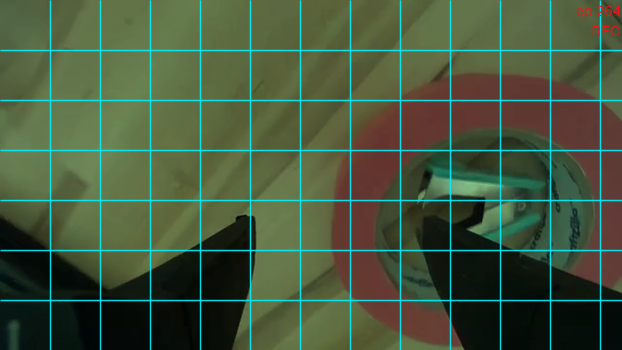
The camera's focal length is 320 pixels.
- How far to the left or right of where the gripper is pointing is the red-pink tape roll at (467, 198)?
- 55 mm right.
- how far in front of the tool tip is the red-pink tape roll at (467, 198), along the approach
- 27 mm.
